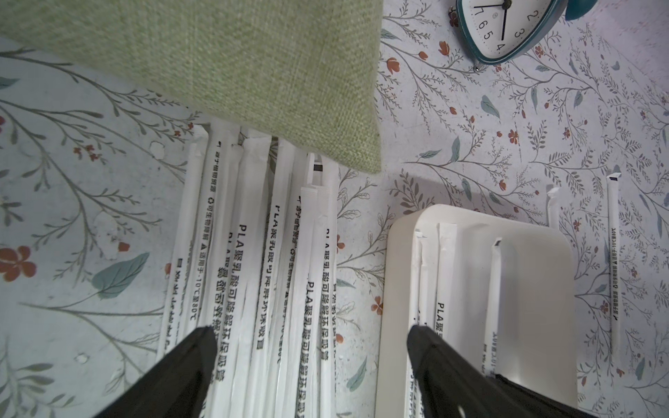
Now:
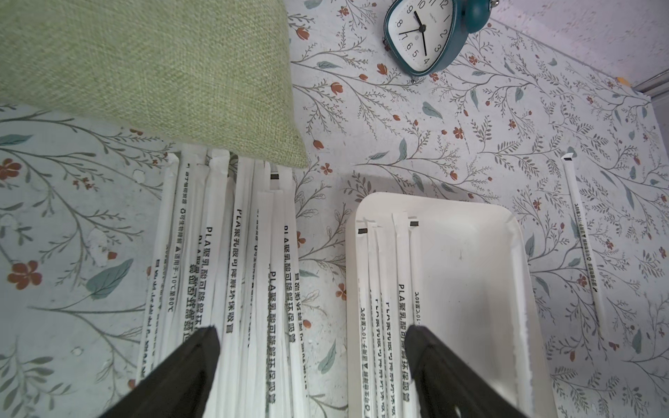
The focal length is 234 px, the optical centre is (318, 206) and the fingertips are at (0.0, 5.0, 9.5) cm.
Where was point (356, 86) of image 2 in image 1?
[415, 66]
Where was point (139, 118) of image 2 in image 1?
[177, 85]
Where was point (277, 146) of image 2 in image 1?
[353, 145]
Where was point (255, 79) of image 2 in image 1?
[349, 51]
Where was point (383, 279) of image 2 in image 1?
[424, 296]
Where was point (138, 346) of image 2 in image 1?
[155, 356]
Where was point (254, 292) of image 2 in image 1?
[289, 303]
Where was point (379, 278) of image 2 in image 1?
[421, 295]
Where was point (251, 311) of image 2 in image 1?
[284, 324]
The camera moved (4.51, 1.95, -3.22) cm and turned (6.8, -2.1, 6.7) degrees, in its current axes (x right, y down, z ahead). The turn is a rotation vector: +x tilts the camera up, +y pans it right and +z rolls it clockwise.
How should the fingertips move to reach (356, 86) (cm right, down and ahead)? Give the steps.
In image 1: (415, 66)
Lens distortion: small
Corrected for the turn = (415, 66) rotated by (-6.8, 2.1, -6.7) degrees = (404, 90)
Shift in x = 404 - 356 = 48 px
Pixels from centre = 404 - 318 = 86 px
Depth = (focal length · move right - pixels from centre · move ahead) / shift = (234 · 4.51 - 86 · (-3.22)) / 48 = (1055.34 - (-276.92)) / 48 = 1332.26 / 48 = 27.8 cm
Right of the camera ≈ 4.6 cm
Down from the camera ≈ -13.5 cm
Offset = (right, down, depth) - fingertips = (4.6, -13.5, 27.8) - (0.0, 5.0, 9.5) = (4.6, -18.5, 18.3) cm
Between the fingers? no
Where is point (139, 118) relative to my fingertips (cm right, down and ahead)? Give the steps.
In image 1: (177, 85)
Lens distortion: small
Corrected for the turn = (177, 85) rotated by (-6.8, 2.1, -6.7) degrees = (184, 136)
Shift in x = 184 - 139 = 45 px
Pixels from centre = 184 - 318 = -134 px
Depth = (focal length · move right - pixels from centre · move ahead) / shift = (234 · 4.51 - (-134) · (-3.22)) / 45 = (1055.34 - 431.48) / 45 = 623.86 / 45 = 13.9 cm
Right of the camera ≈ -10.6 cm
Down from the camera ≈ -4.9 cm
Offset = (right, down, depth) - fingertips = (-10.6, -4.9, 13.9) - (0.0, 5.0, 9.5) = (-10.6, -9.9, 4.4) cm
Between the fingers? no
